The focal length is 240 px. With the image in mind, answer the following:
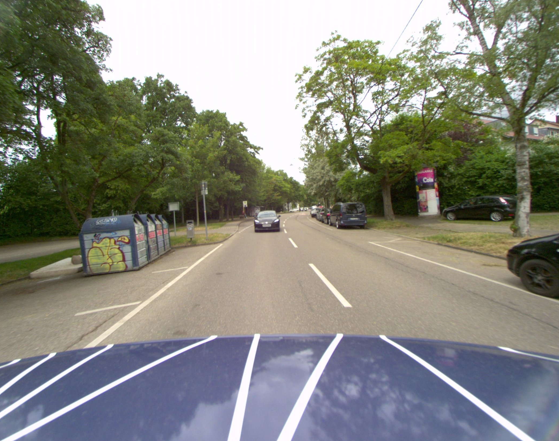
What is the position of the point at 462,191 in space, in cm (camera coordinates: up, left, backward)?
(231, -1398, -2026)

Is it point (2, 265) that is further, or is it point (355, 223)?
point (355, 223)

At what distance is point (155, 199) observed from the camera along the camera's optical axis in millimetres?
24828

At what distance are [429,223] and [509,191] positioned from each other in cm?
573

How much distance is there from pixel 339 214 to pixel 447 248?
7.97 meters

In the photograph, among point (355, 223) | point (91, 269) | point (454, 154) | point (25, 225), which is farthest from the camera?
point (25, 225)

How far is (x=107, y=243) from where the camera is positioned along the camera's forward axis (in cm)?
652

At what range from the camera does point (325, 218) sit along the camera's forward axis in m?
23.7

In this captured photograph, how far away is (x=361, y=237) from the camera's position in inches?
580

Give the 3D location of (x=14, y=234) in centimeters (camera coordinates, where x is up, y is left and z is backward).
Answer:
(-114, 2172, -1816)

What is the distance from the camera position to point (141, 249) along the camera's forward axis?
733 cm

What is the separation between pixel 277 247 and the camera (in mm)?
11473

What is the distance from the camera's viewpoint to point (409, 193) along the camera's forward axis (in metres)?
22.8

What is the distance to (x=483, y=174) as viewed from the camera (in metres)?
18.9

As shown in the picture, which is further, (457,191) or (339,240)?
(457,191)

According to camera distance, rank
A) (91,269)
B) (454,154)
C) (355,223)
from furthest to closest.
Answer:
(355,223) > (454,154) > (91,269)

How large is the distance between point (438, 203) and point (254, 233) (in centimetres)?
1392

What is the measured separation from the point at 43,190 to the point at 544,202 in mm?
36038

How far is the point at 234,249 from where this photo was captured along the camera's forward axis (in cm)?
1053

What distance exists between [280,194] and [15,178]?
62.0 meters

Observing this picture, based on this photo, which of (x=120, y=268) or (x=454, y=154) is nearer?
(x=120, y=268)

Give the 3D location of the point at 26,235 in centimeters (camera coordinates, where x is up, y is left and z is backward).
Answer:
(-129, 2159, -1900)

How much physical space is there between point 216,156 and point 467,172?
20196mm
